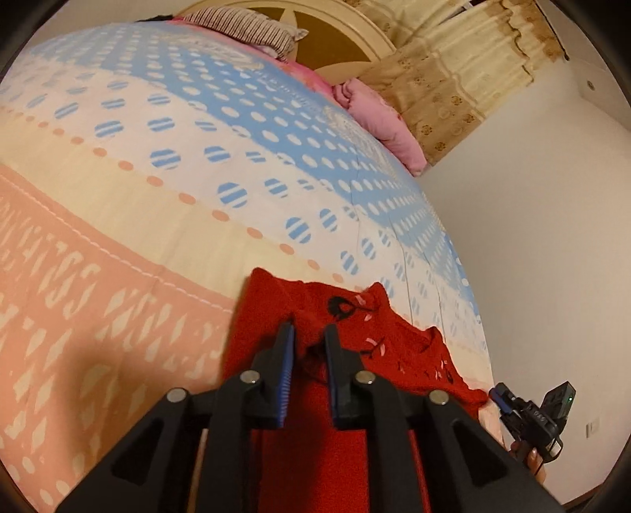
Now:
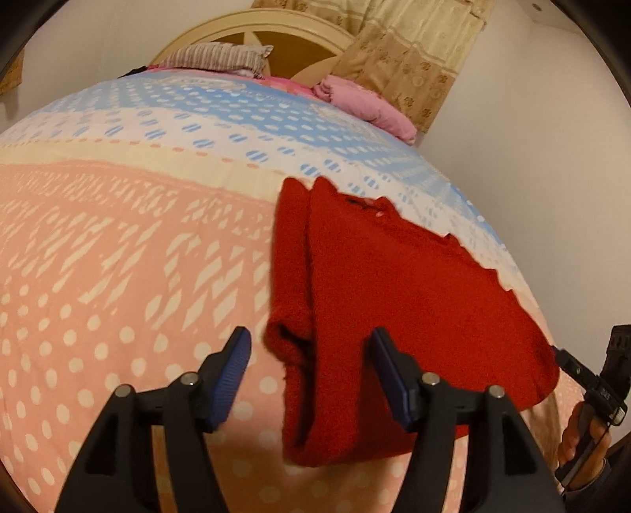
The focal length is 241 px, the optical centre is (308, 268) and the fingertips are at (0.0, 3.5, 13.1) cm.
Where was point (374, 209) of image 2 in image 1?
[364, 311]
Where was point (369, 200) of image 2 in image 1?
[362, 297]
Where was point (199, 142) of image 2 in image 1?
[159, 156]
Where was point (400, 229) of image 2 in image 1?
[386, 338]
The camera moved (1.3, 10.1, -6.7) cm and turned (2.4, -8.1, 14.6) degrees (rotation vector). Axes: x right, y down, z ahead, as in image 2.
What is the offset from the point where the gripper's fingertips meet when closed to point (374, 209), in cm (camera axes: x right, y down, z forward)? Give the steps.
In image 1: (364, 311)
Lens distortion: small
Without the rotation = (364, 311) rotated by (-2.4, 8.1, -14.6) degrees = (413, 303)
Parallax in y = 303 - 209 = 94 px
Pixels from centre = 303 - 268 = 35 px
Depth = (focal length × move down - pixels from centre × move ahead) / parallax = (241 × 10.1 - 35 × (-6.7)) / 94 = (2434.1 - (-234.5)) / 94 = 2668.6 / 94 = 28.4 cm
Right of the camera ≈ 8.1 cm
Down from the camera ≈ -7.3 cm
From the fingertips = (right, down, depth) - fingertips = (8.1, -7.3, 28.4) - (0.0, 3.5, 13.1) = (8.1, -10.8, 15.3) cm
Between the fingers? no
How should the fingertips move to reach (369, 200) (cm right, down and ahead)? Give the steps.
In image 1: (362, 297)
Lens distortion: small
Without the rotation = (362, 297) rotated by (-2.4, 8.1, -14.6) degrees = (407, 289)
Parallax in y = 289 - 200 = 89 px
Pixels from centre = 289 - 268 = 21 px
Depth = (focal length × move down - pixels from centre × move ahead) / parallax = (241 × 10.1 - 21 × (-6.7)) / 89 = (2434.1 - (-140.7)) / 89 = 2574.8 / 89 = 28.9 cm
Right of the camera ≈ 7.7 cm
Down from the camera ≈ -8.6 cm
From the fingertips = (right, down, depth) - fingertips = (7.7, -8.6, 28.9) - (0.0, 3.5, 13.1) = (7.7, -12.1, 15.8) cm
Between the fingers? no
